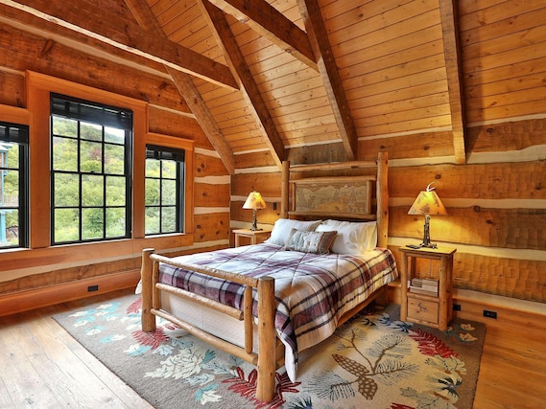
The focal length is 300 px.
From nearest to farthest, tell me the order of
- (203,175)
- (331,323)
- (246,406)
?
(246,406) → (331,323) → (203,175)

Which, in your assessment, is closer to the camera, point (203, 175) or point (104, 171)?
point (104, 171)

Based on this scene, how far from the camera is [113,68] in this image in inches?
152

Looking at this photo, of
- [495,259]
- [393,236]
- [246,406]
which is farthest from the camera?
[393,236]

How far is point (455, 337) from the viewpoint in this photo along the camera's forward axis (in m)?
2.65

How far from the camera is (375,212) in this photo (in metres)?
3.80

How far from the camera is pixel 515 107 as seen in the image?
2.81m

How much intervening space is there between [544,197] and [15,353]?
4.72 metres

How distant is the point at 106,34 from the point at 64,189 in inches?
74.3

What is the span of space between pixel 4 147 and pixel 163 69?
7.11 feet

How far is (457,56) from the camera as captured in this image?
242cm

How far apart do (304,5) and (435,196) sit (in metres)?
2.24

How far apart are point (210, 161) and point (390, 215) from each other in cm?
300

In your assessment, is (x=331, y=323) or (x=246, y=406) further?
(x=331, y=323)

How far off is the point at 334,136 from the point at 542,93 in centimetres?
215

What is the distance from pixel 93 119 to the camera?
3.68m

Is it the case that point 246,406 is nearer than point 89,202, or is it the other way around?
point 246,406

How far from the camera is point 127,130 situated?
4048 mm

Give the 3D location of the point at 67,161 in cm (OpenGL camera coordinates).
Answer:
(-242, 51, -359)

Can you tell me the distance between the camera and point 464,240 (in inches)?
126

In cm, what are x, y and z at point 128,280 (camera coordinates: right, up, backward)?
(-195, -102, -408)

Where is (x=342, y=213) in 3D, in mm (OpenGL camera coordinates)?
(922, -114, -3984)

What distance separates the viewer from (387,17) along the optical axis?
8.82 feet
